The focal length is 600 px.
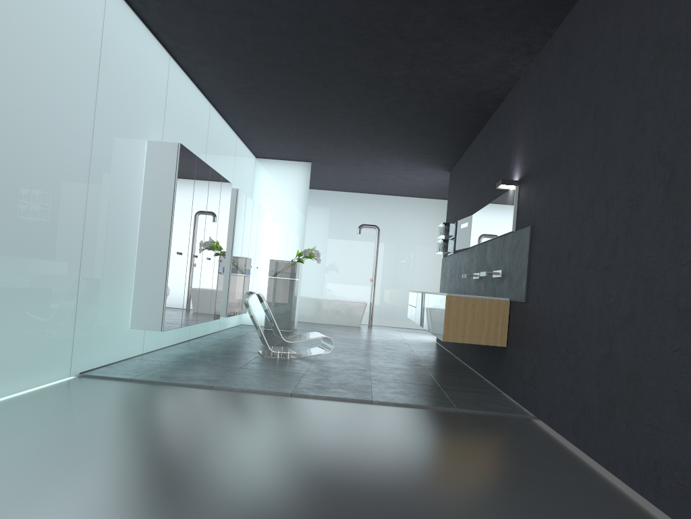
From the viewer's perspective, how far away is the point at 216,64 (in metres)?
7.77

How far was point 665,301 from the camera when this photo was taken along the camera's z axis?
336 cm

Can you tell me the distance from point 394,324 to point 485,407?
11.3 m

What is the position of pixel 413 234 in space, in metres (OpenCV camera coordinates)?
(1.95, -1.08, 17.20)

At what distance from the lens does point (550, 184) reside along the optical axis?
572 centimetres

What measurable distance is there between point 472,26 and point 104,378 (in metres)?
5.03

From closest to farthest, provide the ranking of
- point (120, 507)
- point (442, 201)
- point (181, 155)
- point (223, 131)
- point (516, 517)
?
1. point (120, 507)
2. point (516, 517)
3. point (181, 155)
4. point (223, 131)
5. point (442, 201)

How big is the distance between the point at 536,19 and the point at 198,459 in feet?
16.4

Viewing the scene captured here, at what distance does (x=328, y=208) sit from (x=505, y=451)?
13454mm

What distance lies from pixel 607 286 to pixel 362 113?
6.02 meters

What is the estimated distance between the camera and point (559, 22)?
581 cm

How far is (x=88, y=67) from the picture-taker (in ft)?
18.0

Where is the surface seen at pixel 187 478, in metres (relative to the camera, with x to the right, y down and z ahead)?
(-0.84, 1.09, 3.18)

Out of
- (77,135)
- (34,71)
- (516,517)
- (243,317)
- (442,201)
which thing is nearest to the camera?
(516,517)

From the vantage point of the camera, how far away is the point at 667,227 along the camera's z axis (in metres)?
3.42

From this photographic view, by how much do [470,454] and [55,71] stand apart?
14.6 ft

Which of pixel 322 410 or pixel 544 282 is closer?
pixel 322 410

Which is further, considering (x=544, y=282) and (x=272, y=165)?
(x=272, y=165)

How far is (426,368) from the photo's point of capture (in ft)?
27.8

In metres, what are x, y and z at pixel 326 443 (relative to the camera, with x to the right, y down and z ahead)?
(-0.13, 1.17, 4.11)

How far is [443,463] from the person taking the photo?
12.7 ft

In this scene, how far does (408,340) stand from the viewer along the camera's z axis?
1312 cm
